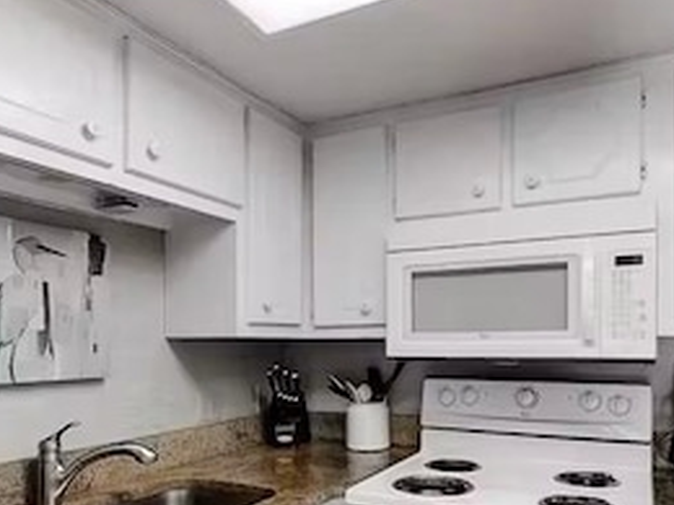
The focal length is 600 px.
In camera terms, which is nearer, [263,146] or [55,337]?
[55,337]

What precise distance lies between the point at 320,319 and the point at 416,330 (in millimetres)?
470

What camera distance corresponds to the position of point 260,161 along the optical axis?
213cm

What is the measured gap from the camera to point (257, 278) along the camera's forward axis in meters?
2.08

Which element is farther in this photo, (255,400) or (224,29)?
(255,400)

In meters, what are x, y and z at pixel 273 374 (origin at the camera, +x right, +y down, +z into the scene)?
(-0.25, 0.51, 2.43)

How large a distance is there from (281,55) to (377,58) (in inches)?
11.0

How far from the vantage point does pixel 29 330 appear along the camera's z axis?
1699mm

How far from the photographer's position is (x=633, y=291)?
1.61 meters

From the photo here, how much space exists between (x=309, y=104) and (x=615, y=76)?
3.29ft

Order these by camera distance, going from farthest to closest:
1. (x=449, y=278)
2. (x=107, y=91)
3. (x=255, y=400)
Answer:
(x=255, y=400) > (x=449, y=278) > (x=107, y=91)

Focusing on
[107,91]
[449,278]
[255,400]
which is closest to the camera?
[107,91]

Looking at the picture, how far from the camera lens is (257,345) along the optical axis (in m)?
2.61

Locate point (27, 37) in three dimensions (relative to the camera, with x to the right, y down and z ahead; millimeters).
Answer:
(-644, -442, 1382)

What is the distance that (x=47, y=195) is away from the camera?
175cm

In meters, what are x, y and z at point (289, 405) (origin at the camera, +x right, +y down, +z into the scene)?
(-0.18, 0.63, 2.39)

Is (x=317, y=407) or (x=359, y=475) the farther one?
(x=317, y=407)

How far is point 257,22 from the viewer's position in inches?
64.5

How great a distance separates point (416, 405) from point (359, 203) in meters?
0.82

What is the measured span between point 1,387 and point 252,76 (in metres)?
1.15

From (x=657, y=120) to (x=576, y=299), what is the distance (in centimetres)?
57

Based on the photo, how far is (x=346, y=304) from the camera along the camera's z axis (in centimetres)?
220

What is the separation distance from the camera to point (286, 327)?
221 cm
